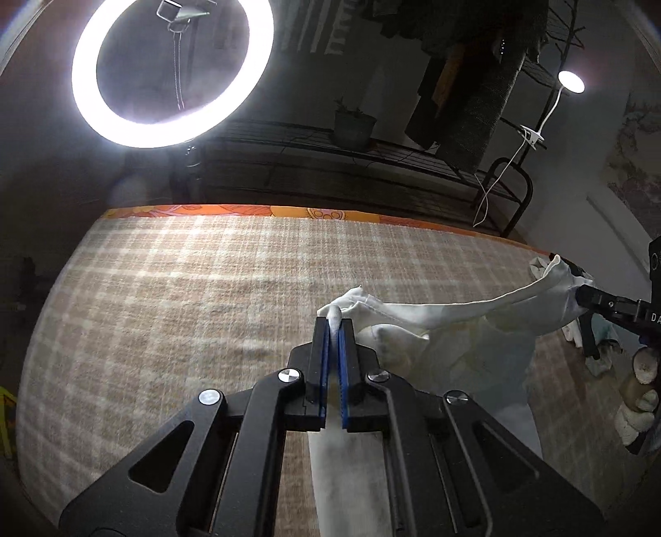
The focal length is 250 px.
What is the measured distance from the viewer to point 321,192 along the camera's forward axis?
3.224ft

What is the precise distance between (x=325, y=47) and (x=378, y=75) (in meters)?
0.50

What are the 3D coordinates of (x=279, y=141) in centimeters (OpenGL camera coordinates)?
(-17.9, 40.8, -78.9)

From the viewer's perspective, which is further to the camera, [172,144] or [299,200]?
[299,200]

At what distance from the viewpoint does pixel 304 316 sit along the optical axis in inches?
9.26

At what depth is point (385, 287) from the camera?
0.917 feet

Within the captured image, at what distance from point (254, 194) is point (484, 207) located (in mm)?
1233

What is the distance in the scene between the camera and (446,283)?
0.30 meters

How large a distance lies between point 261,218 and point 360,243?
134 millimetres

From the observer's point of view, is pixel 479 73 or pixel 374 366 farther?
pixel 479 73

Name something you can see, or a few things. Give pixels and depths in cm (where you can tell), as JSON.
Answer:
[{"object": "ring light", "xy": [174, 74]}, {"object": "checked blanket", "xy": [186, 298], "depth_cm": 22.4}, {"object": "small white garment", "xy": [455, 318]}]

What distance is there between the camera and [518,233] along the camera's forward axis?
125.9 cm

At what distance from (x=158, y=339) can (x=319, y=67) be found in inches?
47.09

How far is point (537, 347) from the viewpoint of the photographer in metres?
0.25

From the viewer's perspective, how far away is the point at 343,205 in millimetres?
951

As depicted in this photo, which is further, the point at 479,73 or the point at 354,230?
the point at 479,73

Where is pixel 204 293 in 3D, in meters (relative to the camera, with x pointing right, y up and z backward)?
(-0.128, -0.032, -0.232)

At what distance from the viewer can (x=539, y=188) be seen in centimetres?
109.1
